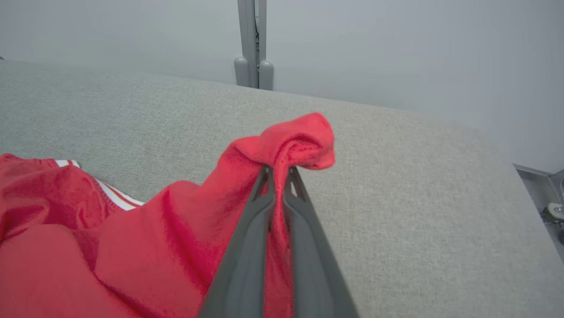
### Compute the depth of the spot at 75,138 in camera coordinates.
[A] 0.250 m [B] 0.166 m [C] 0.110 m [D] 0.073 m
A

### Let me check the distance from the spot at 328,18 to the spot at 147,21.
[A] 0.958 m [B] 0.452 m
B

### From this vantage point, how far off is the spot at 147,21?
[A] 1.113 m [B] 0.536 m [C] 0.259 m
B

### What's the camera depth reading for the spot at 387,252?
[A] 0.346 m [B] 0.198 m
B

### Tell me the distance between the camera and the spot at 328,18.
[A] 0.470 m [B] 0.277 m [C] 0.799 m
A

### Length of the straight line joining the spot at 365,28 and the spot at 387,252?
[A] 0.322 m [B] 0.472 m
B

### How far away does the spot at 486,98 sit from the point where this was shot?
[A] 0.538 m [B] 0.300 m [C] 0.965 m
A

